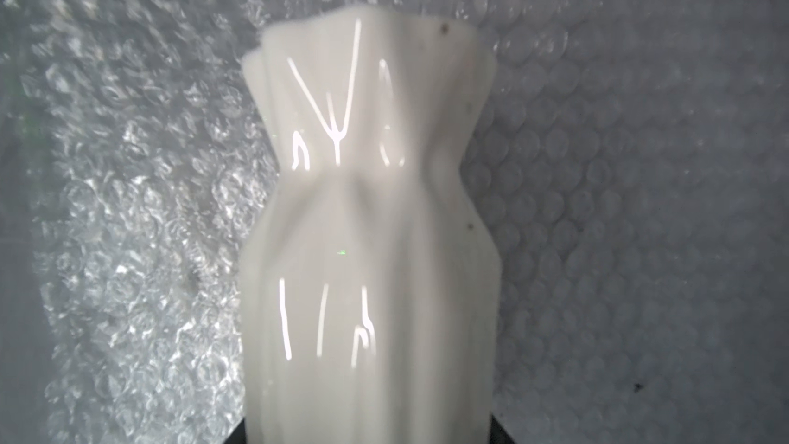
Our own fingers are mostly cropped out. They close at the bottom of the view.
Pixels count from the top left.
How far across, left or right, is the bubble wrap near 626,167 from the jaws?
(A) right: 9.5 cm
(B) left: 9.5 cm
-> A
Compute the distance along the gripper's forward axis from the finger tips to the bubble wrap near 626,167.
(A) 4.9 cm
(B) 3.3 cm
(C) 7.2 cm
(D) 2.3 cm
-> A
